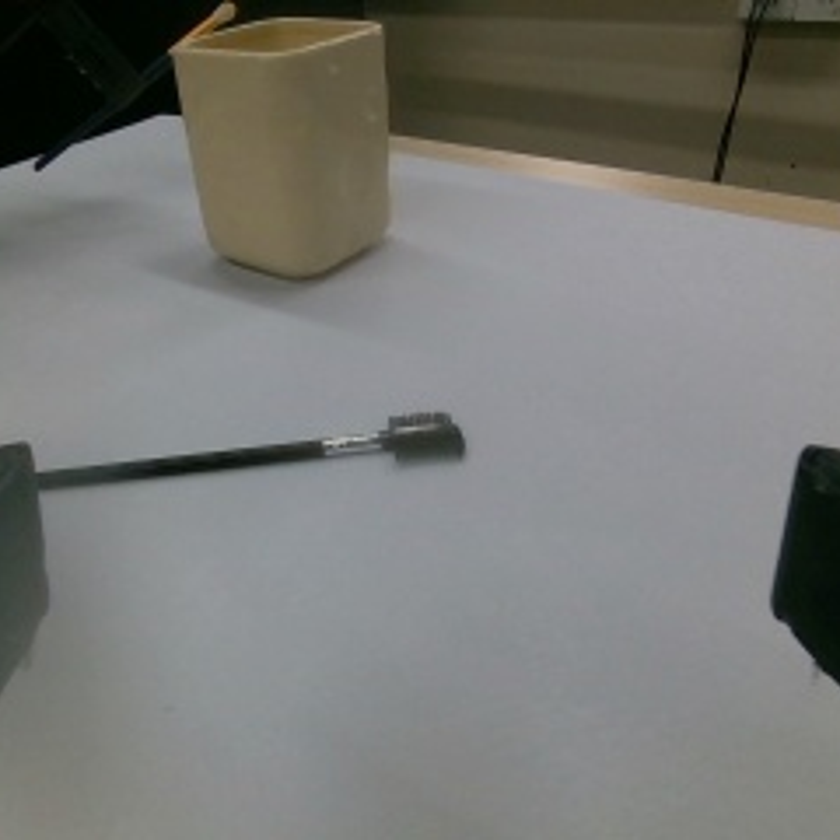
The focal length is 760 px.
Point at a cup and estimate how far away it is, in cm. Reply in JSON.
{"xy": [281, 78], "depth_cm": 33.0}
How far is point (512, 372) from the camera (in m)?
0.308
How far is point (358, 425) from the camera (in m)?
0.288
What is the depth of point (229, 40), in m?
0.388
